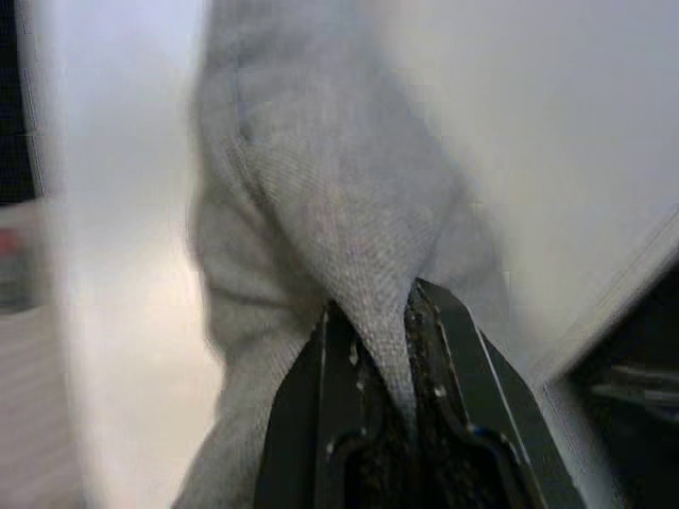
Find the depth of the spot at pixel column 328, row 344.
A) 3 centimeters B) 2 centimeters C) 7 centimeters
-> C)
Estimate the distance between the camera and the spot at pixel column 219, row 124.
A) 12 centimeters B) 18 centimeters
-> A)
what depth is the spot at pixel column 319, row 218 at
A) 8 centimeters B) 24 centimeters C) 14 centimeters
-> A)
